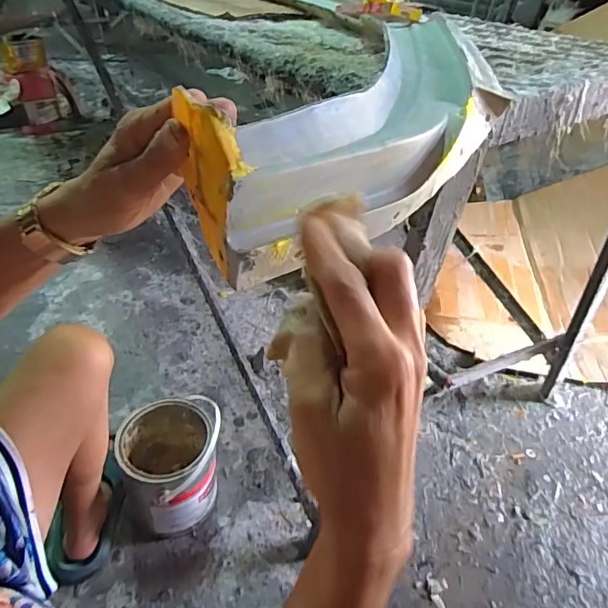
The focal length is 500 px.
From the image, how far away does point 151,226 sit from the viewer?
1.708 meters

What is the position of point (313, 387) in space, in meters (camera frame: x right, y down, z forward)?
(0.005, 0.037, 0.226)

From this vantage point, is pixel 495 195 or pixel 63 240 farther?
pixel 495 195

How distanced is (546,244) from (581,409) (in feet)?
2.141

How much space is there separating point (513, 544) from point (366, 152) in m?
0.956

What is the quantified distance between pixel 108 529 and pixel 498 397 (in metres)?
0.915

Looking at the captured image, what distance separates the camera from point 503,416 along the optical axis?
120.7 centimetres

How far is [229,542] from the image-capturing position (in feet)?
3.147

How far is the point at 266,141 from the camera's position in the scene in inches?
10.45

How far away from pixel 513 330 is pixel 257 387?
0.785 meters

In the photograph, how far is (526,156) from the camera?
1749 millimetres

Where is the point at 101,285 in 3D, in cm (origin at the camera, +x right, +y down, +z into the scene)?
(-59.0, -5.6, 145.9)

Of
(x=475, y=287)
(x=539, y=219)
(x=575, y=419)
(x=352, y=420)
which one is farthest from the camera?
(x=539, y=219)

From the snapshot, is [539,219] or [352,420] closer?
[352,420]

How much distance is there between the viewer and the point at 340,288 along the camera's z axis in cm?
22.5

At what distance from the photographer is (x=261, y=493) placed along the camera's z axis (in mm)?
1029

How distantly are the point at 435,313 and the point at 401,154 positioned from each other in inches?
45.35

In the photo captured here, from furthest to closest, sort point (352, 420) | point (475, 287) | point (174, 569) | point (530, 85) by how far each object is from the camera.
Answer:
point (475, 287)
point (174, 569)
point (530, 85)
point (352, 420)

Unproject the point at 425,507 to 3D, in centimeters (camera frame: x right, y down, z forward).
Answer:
(24.6, 41.0, 102.4)

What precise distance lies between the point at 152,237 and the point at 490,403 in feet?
3.753

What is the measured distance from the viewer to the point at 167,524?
0.907 m

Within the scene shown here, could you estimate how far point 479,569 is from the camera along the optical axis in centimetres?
95.0

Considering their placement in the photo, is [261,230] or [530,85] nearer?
[261,230]
